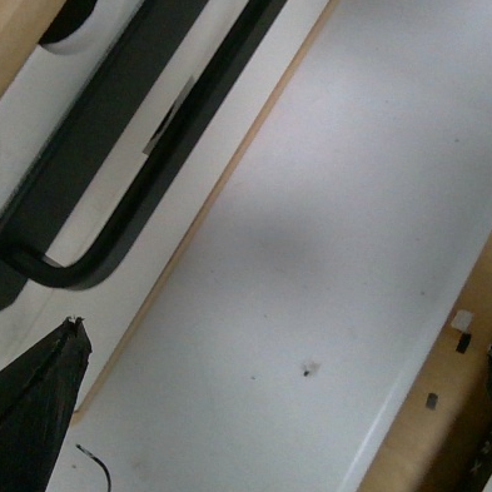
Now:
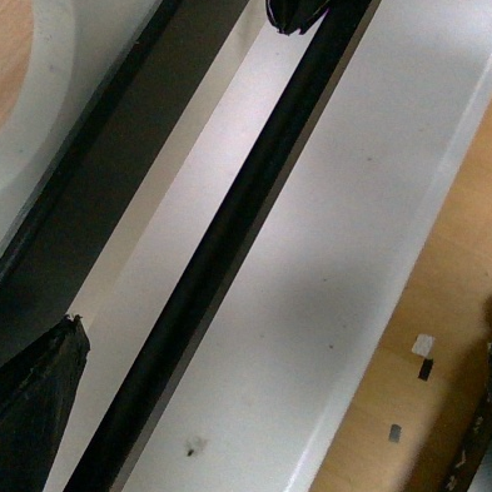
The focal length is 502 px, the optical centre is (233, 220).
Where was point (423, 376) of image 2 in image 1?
[461, 349]
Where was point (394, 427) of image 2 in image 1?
[431, 395]
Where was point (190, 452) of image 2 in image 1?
[306, 373]
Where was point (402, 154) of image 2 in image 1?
[486, 137]
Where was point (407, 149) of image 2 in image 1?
[490, 133]
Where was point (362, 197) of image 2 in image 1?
[451, 171]
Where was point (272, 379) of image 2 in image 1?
[373, 318]
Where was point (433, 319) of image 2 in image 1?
[473, 296]
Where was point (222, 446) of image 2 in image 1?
[331, 369]
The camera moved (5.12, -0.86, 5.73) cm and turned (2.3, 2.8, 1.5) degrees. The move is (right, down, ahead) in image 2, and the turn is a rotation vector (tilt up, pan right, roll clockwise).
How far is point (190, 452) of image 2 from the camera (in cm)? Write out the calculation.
Match in image 1: (306, 373)
Lens distortion: small
With the camera's turn undone = (306, 373) rotated by (-2.3, -2.8, -1.5) degrees = (286, 393)
Disparity in x = 286 - 190 = 96 px
Pixels from centre = 286 - 233 = 53 px
Depth = (focal length * move right - pixels from centre * move ahead) / disparity = (502 * 5.12 - 53 * 5.73) / 96 = (2570.24 - 303.69) / 96 = 2266.55 / 96 = 23.6 cm
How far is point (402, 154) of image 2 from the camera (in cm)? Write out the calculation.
Match in image 1: (486, 137)
Lens distortion: small
With the camera's turn undone = (486, 137) rotated by (-2.3, -2.8, -1.5) degrees = (453, 153)
Disparity in x = 453 - 402 = 51 px
Pixels from centre = 453 - 233 = 220 px
Depth = (focal length * move right - pixels from centre * move ahead) / disparity = (502 * 5.12 - 220 * 5.73) / 51 = (2570.24 - 1260.6) / 51 = 1309.64 / 51 = 25.7 cm
